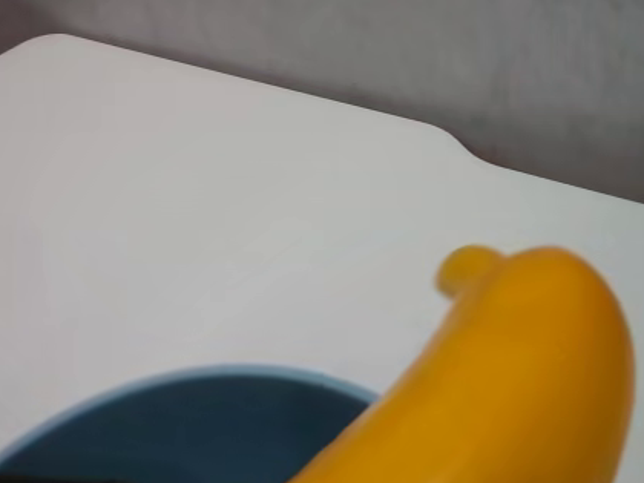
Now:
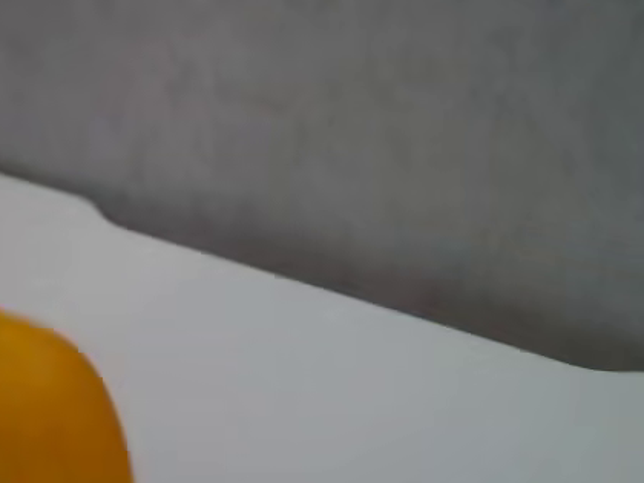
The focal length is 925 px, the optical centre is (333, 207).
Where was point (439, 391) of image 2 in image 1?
out of view
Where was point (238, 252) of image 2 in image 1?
[633, 179]
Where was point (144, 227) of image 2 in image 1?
[514, 154]
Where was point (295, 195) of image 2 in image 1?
out of view
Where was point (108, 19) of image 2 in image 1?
out of view
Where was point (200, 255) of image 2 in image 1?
[594, 194]
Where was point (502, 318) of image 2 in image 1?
out of view
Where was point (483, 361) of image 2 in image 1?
out of view
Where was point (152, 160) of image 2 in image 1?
[521, 83]
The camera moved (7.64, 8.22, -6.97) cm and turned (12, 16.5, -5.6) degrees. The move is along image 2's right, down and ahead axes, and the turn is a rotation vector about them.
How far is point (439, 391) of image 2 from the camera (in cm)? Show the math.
Match in image 1: out of view, so can't triangulate
Depth ~ 49.7 cm
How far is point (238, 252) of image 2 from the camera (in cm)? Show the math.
Match in image 1: (633, 179)
Lens distortion: small
Without the rotation = (633, 179) rotated by (-12, -16.5, 5.6) degrees = (351, 388)
Parallax in y = 388 - 252 = 136 px
Pixels from centre = 388 - 207 = 181 px
Depth = (focal length * move down - pixels from centre * move ahead) / parallax = (925 * 8.22 - 181 * (-6.97)) / 136 = (7603.5 - (-1261.57)) / 136 = 8865.07 / 136 = 65.2 cm
